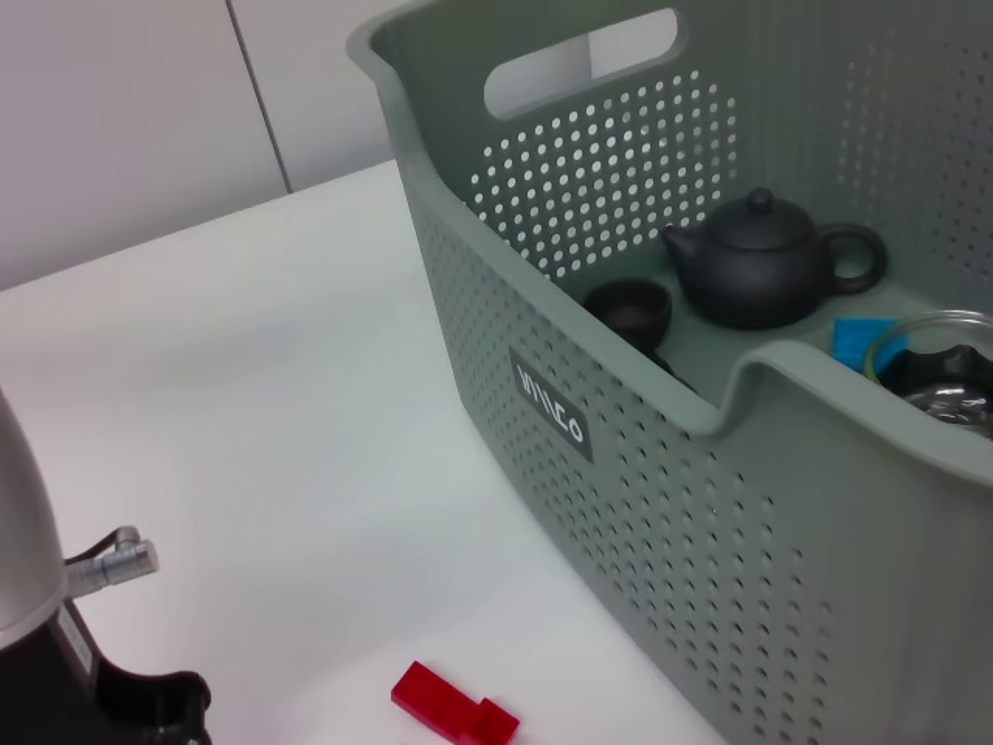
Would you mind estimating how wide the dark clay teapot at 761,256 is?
approx. 0.094 meters
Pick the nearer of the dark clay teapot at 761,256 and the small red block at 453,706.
the small red block
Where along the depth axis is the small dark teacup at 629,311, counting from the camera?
approx. 0.510 meters
